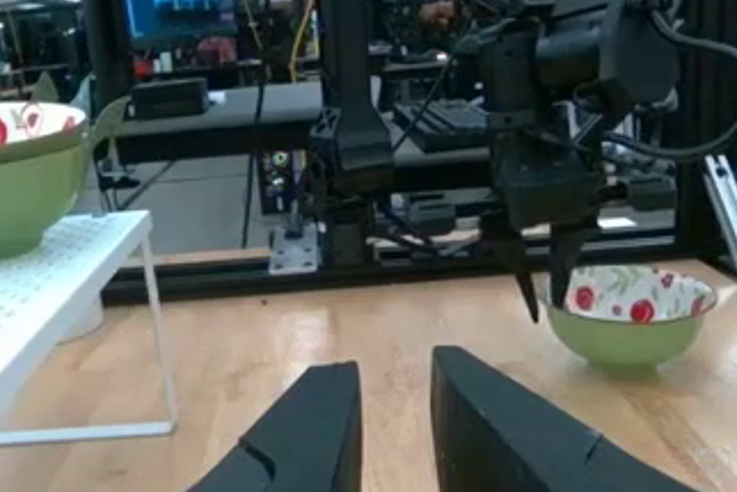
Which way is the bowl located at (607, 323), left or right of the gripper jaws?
right

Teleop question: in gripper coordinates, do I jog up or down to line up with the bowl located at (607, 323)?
down

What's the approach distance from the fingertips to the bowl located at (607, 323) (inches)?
13.5in

